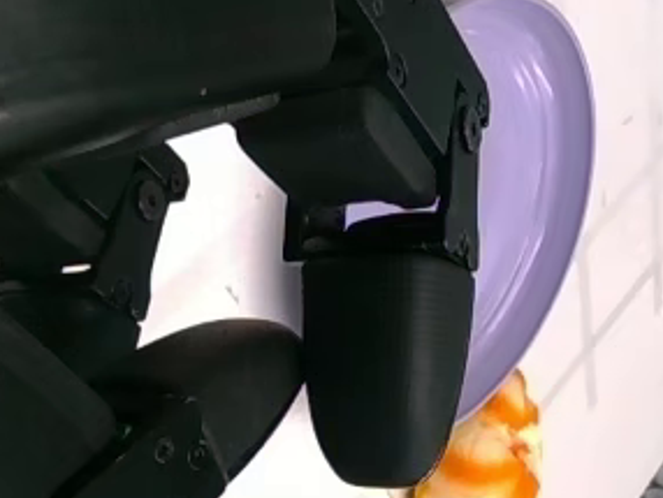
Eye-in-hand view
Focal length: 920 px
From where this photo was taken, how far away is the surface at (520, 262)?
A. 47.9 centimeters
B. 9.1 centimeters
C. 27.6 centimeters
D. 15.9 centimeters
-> A
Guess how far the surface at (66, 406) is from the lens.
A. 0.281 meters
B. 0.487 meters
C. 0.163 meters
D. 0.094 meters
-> D
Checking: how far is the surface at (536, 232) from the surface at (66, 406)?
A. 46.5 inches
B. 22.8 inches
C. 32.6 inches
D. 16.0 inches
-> D
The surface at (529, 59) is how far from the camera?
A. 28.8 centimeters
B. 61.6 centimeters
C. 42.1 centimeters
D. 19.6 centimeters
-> C
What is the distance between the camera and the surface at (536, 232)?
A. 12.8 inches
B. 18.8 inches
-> B
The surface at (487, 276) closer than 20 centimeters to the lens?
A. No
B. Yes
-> A
